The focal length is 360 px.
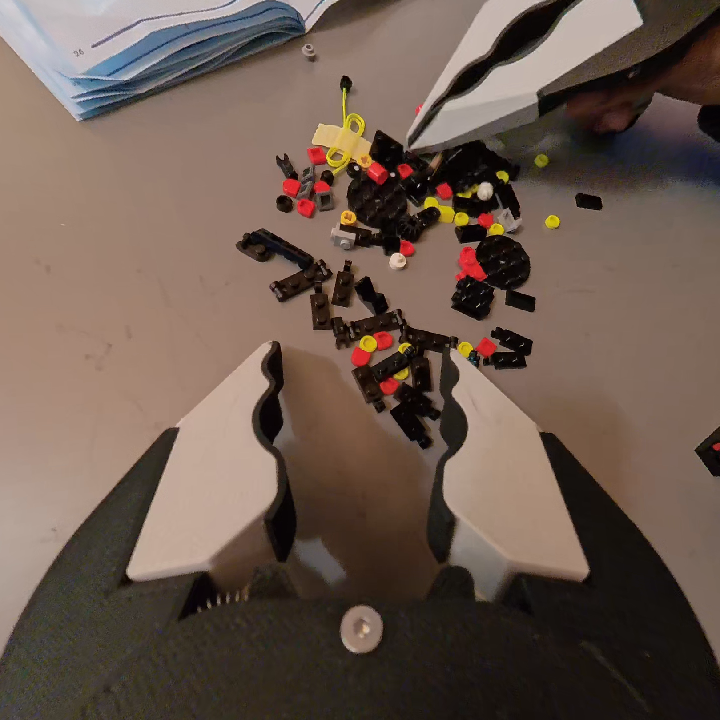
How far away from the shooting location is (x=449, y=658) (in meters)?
0.04

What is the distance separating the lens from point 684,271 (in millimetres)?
224

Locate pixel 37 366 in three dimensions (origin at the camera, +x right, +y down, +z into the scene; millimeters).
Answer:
(-120, 3, 137)

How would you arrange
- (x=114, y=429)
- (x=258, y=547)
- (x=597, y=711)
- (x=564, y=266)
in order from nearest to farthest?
(x=597, y=711), (x=258, y=547), (x=114, y=429), (x=564, y=266)

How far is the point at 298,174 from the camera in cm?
19.1

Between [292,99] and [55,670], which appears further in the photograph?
[292,99]

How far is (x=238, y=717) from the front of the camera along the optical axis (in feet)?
0.13

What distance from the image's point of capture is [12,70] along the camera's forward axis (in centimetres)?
17.8

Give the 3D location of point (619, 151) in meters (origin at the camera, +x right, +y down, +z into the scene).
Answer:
(0.176, -0.139, 0.249)

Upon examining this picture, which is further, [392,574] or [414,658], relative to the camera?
[392,574]

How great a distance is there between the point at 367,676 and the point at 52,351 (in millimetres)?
159

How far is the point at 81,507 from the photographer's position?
124mm

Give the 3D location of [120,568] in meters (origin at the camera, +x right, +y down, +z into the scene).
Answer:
(-0.041, 0.036, 0.060)

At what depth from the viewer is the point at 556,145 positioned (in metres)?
0.24

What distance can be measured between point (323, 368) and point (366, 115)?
0.502ft

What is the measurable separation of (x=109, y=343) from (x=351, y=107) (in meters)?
0.18

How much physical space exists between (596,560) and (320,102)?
24.1 centimetres

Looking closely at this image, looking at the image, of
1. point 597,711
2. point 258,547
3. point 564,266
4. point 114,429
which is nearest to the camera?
point 597,711

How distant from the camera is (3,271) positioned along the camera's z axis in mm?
147

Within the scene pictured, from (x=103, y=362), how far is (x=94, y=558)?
10.3 cm

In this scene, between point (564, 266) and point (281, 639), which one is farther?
point (564, 266)

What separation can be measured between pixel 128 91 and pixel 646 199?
0.995ft

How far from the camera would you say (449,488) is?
7.4 centimetres
